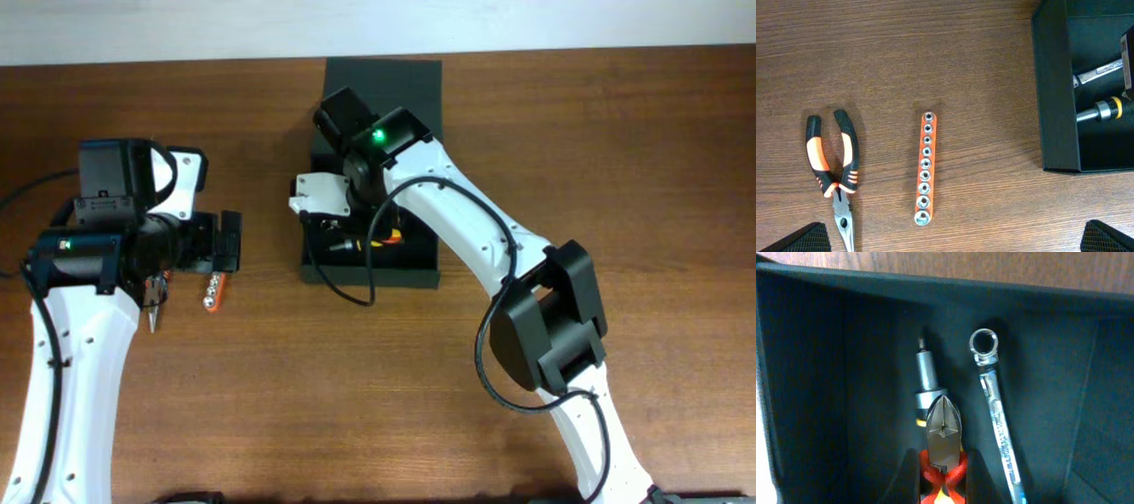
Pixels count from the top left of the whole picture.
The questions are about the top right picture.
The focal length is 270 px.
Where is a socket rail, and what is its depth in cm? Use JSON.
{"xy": [926, 170], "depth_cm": 28.5}
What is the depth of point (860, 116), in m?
0.307
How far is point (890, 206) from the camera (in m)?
0.299
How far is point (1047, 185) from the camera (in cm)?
30.3
